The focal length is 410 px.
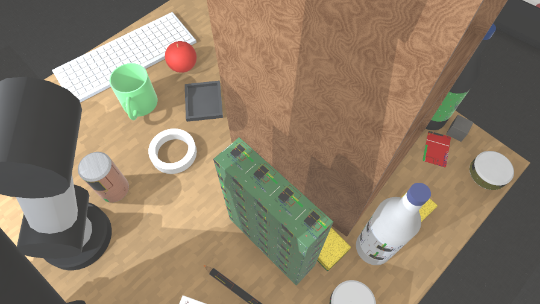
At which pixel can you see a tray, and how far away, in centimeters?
[203,101], 102.7 centimeters

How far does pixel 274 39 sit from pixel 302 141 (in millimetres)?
207

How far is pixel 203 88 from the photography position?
1.045 m

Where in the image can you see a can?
(103, 177)

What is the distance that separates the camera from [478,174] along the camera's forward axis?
901mm

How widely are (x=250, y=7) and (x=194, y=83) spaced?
21.97 inches

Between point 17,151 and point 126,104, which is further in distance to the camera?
point 126,104

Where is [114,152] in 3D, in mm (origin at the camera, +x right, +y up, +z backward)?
(-365, -2, -962)

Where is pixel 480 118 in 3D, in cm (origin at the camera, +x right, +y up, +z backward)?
(96.0, 15.3, -186.7)

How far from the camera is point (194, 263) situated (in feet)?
2.762

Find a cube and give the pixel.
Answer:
(459,128)

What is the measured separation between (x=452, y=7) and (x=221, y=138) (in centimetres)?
70.7

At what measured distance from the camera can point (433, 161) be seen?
94.9cm

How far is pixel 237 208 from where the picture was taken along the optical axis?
0.747 meters

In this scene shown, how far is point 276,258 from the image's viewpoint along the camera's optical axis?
0.785 meters

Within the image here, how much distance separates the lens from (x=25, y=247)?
0.711 metres

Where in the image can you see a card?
(436, 149)

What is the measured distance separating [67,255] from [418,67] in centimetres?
70.8

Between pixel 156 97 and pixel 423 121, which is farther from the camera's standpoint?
pixel 156 97

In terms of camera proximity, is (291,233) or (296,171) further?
(296,171)

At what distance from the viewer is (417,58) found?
0.393 meters
